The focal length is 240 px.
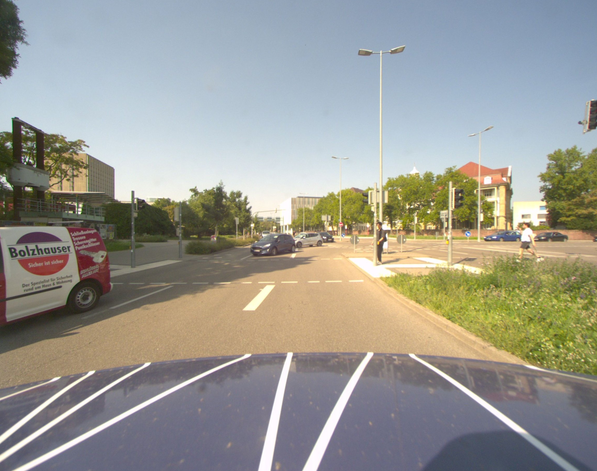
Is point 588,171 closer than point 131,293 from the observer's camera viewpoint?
No

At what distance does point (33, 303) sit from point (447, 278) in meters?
8.68

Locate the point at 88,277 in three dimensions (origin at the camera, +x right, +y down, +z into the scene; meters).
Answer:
(-4.37, 0.88, 4.77)

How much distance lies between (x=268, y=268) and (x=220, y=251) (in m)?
10.3

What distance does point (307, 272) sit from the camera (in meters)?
9.71

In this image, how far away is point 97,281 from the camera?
4.94 m

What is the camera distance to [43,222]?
52.5ft

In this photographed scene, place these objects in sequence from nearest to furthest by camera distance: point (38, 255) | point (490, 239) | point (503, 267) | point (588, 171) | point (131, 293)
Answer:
1. point (38, 255)
2. point (503, 267)
3. point (131, 293)
4. point (490, 239)
5. point (588, 171)

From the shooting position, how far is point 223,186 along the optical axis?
20.8 m

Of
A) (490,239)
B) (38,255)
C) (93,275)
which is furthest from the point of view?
(490,239)

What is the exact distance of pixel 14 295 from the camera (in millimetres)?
3591

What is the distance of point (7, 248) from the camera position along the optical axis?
11.9 feet

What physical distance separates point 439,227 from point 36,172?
87.6 metres

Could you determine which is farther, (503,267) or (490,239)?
(490,239)

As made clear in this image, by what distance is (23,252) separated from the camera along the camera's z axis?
381 centimetres

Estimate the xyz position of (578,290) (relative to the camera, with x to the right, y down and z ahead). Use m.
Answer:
(4.99, 0.99, 4.43)

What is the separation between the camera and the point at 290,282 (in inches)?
310

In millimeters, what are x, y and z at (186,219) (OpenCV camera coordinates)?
(-17603, -2439, 36376)

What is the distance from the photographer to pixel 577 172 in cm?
5721

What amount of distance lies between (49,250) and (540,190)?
9627cm

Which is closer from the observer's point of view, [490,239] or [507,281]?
[507,281]

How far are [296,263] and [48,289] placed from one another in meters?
9.41

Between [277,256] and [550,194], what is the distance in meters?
81.9
